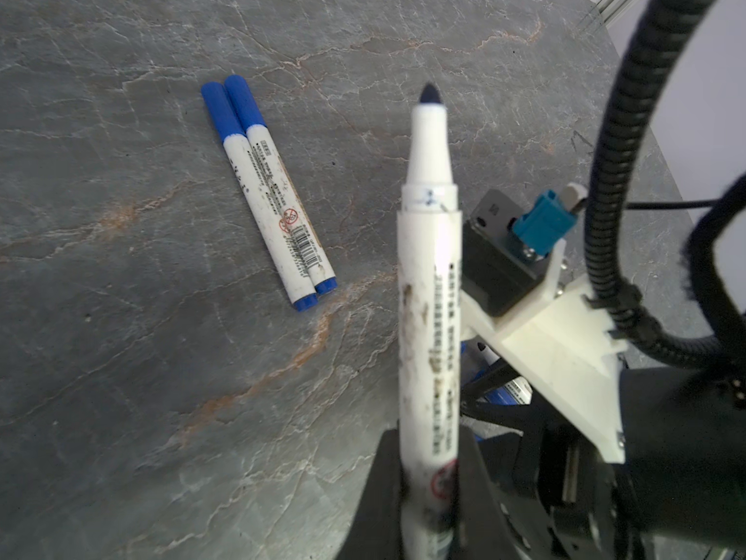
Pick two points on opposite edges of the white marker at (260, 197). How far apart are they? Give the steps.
Real size ≈ 13.8 cm
Endpoints: (210, 82), (308, 308)
Apparent size = √((308 − 210)² + (308 − 82)²) = 246 px
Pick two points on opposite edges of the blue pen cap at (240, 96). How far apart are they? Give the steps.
Real size ≈ 3.3 cm
Endpoints: (231, 75), (253, 125)
Apparent size = √((253 − 231)² + (125 − 75)²) = 55 px
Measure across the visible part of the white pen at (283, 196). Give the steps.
Real size ≈ 13.7 cm
Endpoints: (228, 77), (327, 291)
Apparent size = √((327 − 228)² + (291 − 77)²) = 236 px
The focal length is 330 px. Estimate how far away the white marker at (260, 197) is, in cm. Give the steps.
Depth = focal length × real size / apparent size = 330 × 13.8 / 246 = 18.5 cm
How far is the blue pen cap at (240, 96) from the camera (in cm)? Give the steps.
Depth = focal length × real size / apparent size = 330 × 3.3 / 55 = 19.8 cm
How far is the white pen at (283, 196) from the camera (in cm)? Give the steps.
Depth = focal length × real size / apparent size = 330 × 13.7 / 236 = 19.2 cm
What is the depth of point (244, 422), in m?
0.164
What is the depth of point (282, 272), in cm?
18.4
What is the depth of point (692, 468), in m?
0.106
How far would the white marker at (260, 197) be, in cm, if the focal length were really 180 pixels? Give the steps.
Depth = focal length × real size / apparent size = 180 × 13.8 / 246 = 10.1 cm
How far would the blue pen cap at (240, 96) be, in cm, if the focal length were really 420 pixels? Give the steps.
Depth = focal length × real size / apparent size = 420 × 3.3 / 55 = 25.2 cm
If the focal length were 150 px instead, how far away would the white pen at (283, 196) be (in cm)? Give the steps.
Depth = focal length × real size / apparent size = 150 × 13.7 / 236 = 8.7 cm
